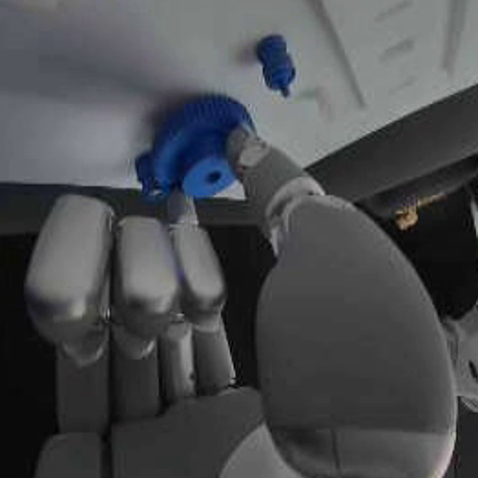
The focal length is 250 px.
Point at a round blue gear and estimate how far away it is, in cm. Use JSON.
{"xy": [187, 154], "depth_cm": 12.0}
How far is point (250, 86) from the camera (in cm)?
11.4
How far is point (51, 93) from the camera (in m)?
0.076
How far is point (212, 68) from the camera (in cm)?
9.7
